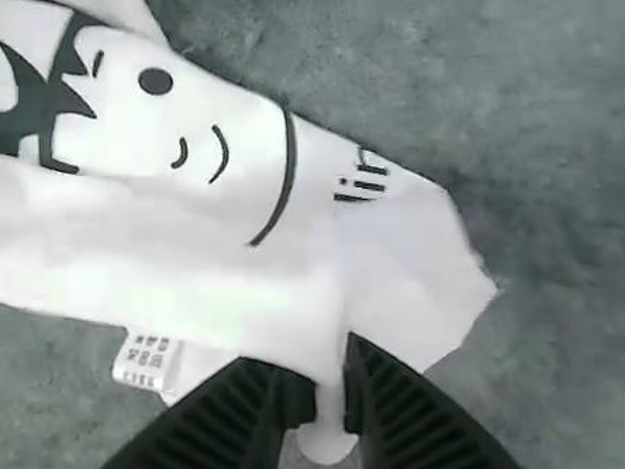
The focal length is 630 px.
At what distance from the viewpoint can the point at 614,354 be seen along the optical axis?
26.4 cm

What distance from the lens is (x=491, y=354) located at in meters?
0.259

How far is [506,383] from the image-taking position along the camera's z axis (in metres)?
0.262

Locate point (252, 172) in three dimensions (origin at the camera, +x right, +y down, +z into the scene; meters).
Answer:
(-0.021, -0.021, 0.222)

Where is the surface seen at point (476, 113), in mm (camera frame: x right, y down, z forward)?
(64, -47, 243)

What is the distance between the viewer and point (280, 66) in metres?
0.235

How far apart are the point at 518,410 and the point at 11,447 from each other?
0.662 ft

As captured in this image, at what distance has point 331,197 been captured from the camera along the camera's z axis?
234 mm

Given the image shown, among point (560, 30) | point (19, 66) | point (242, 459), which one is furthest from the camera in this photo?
point (560, 30)

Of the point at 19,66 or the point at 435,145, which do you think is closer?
the point at 19,66

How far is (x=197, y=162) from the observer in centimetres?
21.6

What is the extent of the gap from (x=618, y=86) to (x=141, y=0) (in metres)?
0.182

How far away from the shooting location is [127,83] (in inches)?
8.54

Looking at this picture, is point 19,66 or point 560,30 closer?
point 19,66

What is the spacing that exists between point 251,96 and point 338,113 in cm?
3.3

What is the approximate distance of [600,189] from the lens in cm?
25.2

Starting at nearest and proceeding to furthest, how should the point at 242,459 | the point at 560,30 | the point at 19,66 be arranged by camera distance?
the point at 242,459 → the point at 19,66 → the point at 560,30

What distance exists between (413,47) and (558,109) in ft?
0.208

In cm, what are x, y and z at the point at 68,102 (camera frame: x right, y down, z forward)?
(-7.9, -4.3, 21.5)

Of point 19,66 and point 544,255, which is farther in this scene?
point 544,255

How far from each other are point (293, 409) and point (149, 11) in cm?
16.2

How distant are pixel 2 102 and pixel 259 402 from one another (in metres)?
0.152

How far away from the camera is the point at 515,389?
0.263 m
